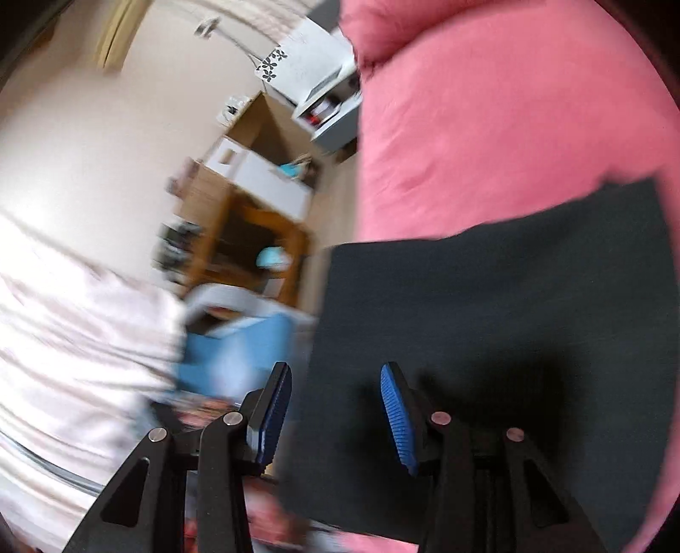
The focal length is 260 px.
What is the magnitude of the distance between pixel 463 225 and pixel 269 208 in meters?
1.219

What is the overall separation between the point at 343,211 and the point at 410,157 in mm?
1007

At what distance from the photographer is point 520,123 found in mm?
201

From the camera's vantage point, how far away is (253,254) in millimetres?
1404

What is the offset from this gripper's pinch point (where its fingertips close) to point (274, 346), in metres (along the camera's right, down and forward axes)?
(-0.168, 0.102, 0.566)

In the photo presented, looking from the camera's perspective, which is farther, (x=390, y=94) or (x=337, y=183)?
(x=337, y=183)

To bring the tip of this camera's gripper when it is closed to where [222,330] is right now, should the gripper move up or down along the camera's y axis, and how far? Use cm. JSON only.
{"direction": "down", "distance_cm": 9.3}

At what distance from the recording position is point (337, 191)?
1434 millimetres

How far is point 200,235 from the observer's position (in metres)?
1.140

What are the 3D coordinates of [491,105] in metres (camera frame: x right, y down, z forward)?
(0.213, -0.261, 0.242)

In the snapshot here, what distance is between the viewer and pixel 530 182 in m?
0.184

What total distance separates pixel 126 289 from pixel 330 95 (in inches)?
61.70

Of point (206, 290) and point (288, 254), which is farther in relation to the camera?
point (288, 254)

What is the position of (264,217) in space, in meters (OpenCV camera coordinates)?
(-0.356, -0.388, 1.243)

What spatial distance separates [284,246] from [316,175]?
718mm

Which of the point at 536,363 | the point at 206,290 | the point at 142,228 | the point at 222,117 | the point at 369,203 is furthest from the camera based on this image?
the point at 222,117

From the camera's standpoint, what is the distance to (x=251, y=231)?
1.291m

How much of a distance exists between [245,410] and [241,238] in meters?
1.360

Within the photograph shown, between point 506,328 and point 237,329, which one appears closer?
point 506,328

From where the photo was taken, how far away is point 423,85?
14.95 inches

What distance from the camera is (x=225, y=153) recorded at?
114.9 centimetres

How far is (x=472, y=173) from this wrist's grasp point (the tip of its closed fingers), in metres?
0.256

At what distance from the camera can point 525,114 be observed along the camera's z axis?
0.646 feet

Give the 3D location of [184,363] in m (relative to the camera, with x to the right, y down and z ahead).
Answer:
(-0.572, 0.259, 0.854)

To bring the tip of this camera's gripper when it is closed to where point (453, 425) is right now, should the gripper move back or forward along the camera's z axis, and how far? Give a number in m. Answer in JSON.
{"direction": "back", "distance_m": 0.057}

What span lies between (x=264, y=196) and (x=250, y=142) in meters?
0.571

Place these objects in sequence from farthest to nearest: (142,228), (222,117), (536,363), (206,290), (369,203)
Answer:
(222,117)
(142,228)
(206,290)
(369,203)
(536,363)
